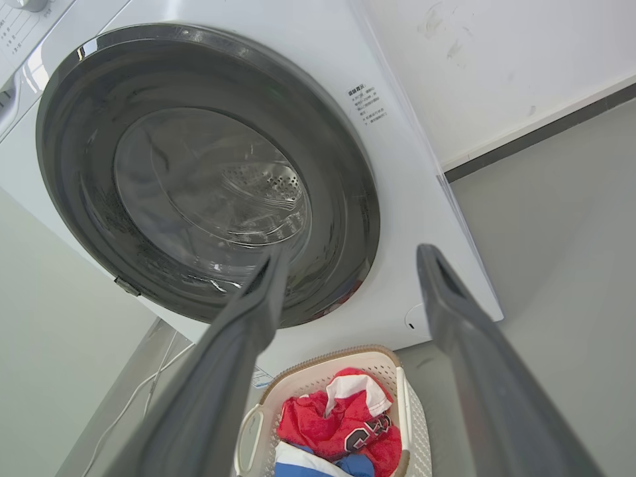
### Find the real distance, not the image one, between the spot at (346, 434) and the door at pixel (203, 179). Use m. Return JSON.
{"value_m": 0.477}

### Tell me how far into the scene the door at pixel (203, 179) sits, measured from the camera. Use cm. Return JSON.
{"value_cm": 52.2}

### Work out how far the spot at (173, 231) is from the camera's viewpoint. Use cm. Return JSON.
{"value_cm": 59.5}

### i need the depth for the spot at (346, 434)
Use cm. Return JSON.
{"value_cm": 54.8}

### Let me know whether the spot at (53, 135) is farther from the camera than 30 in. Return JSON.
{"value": false}

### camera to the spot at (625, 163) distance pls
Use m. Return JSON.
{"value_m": 0.693}

